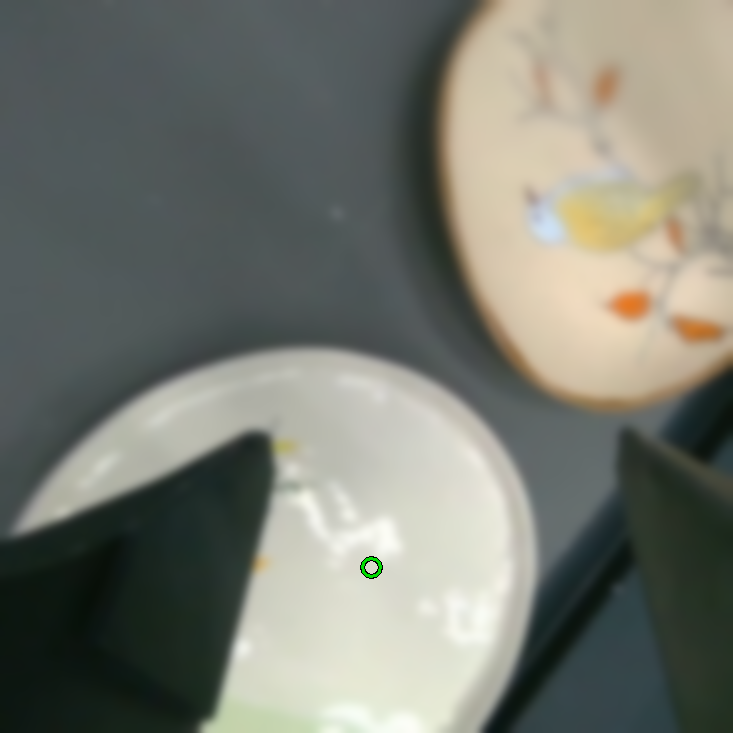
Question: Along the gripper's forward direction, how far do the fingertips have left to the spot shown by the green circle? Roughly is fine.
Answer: 18 millimetres

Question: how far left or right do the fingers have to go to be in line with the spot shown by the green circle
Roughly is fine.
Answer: 30 millimetres to the left

